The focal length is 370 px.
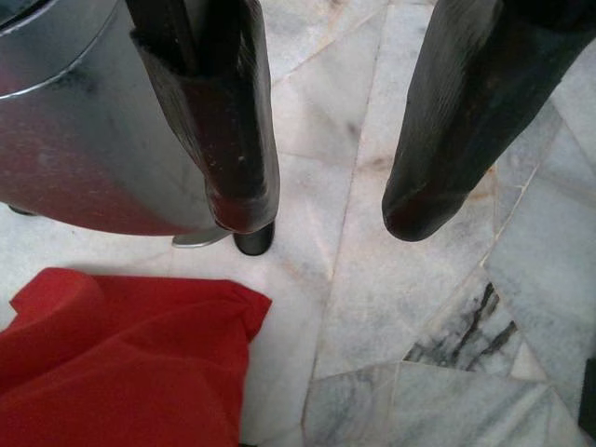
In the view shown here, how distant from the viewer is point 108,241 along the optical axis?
1.899 feet

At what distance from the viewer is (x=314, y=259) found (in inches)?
24.08

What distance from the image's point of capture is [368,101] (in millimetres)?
628

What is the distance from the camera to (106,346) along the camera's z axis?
1.014 ft

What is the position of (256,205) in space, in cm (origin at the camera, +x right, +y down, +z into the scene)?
(-1.0, -0.5, 8.3)

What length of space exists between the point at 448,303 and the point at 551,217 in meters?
0.250

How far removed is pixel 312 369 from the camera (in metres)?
0.604

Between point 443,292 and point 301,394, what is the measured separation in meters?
0.295

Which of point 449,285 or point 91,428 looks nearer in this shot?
point 91,428

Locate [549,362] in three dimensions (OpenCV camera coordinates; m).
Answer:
(0.443, 0.237, 0.644)

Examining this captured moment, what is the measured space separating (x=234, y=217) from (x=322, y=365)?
1.873 feet

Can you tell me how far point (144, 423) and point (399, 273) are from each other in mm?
472

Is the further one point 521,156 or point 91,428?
point 521,156

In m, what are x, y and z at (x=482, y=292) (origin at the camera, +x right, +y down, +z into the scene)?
(0.319, 0.112, 0.636)

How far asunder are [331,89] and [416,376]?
0.508 meters

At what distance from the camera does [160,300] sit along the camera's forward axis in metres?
0.531

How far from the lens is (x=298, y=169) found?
615 millimetres

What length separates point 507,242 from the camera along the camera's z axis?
0.645 meters

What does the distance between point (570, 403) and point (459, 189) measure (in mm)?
792

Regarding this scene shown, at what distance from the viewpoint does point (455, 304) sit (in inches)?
24.84
